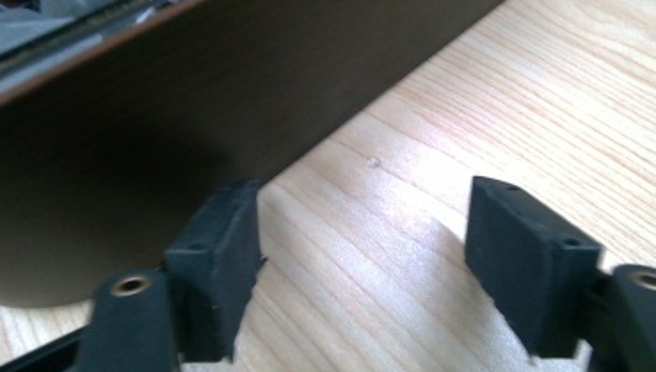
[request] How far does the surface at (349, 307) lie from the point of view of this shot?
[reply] 10.0 centimeters
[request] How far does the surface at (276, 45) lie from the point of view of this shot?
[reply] 8.1 centimeters
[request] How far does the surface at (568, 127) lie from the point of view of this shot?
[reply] 12.7 centimeters
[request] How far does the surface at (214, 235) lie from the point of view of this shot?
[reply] 6.5 centimeters
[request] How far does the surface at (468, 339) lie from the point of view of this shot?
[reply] 9.6 centimeters
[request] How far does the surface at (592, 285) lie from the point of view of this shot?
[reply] 6.3 centimeters
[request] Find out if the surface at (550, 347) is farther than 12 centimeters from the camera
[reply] no
